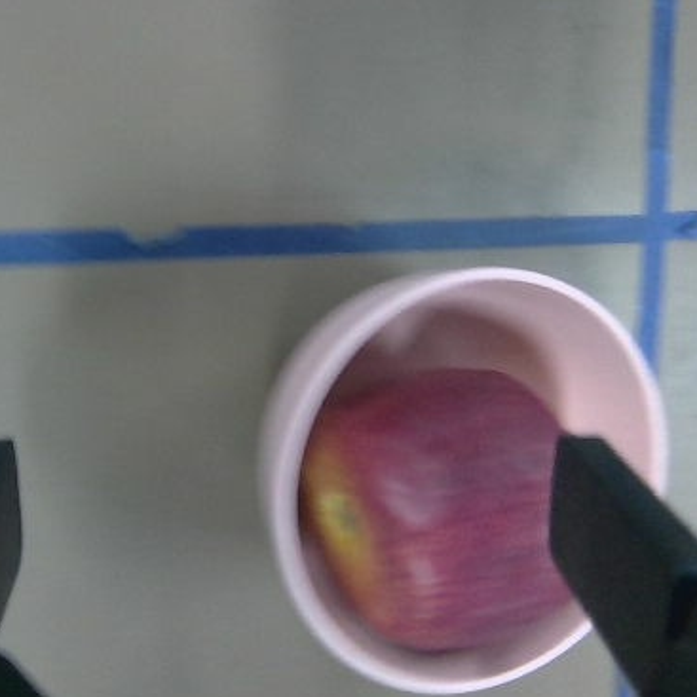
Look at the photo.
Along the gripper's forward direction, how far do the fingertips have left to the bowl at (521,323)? about 125 mm
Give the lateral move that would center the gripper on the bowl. right by 82 mm
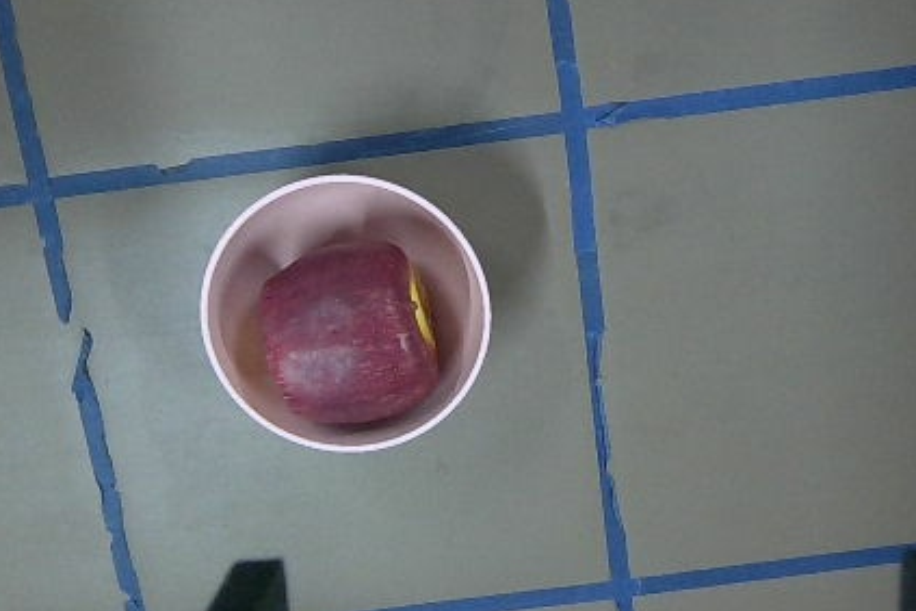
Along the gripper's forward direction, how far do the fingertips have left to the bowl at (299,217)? about 301 mm
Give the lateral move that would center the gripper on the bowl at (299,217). left by 112 mm
